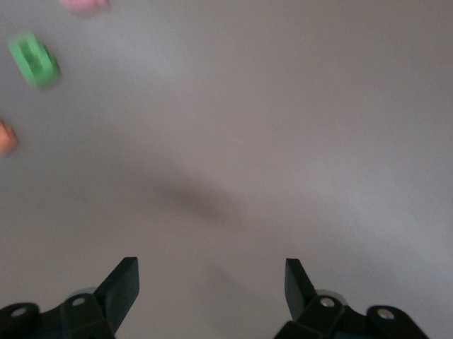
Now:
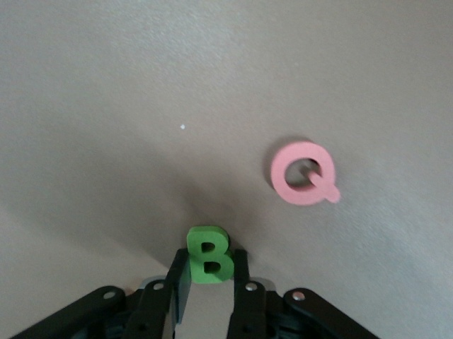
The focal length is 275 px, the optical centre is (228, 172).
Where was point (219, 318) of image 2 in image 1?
[53, 117]
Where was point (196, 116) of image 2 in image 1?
out of view
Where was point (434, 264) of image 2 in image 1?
[194, 39]
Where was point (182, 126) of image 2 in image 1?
out of view
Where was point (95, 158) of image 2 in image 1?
out of view
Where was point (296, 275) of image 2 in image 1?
[98, 68]
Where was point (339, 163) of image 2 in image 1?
out of view
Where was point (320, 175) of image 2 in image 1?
out of view
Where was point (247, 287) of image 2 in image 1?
on the gripper
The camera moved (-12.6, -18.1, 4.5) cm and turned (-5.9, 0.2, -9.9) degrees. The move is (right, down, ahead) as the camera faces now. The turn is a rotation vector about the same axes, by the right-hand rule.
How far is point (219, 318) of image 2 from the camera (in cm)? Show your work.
Match in image 1: (53, 117)
Lens distortion: small
Corrected for the turn = (53, 117) rotated by (5.9, -0.2, 9.9) degrees = (61, 56)
Parallax in y = 56 - 318 = -262 px
Pixels from centre = 56 - 172 = -116 px
Depth = (focal length * move down - pixels from centre * move ahead) / parallax = (275 * (-18.1) - (-116) * 4.5) / (-262) = (-4977.5 - (-522)) / (-262) = -4455.5 / (-262) = 17.0 cm
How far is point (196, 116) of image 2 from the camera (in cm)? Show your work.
Match in image 1: out of view, so can't triangulate
Depth by eye ≈ 14.4 cm
